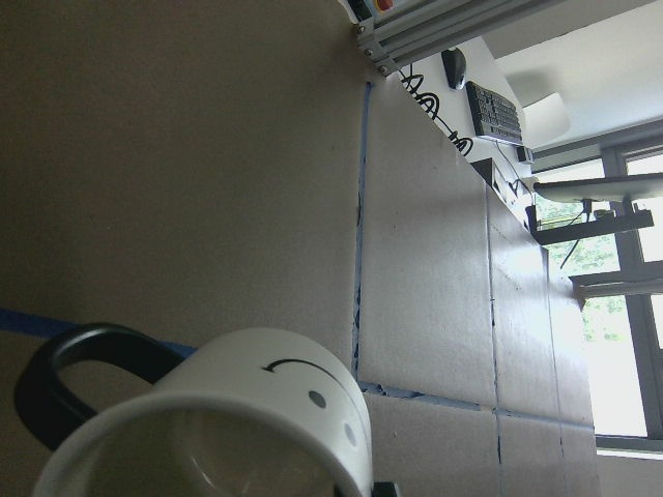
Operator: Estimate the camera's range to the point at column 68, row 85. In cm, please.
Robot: 27.0
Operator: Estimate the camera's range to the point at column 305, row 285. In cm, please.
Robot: 40.0
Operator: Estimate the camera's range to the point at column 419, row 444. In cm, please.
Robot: 50.3
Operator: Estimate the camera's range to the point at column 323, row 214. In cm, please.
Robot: 42.9
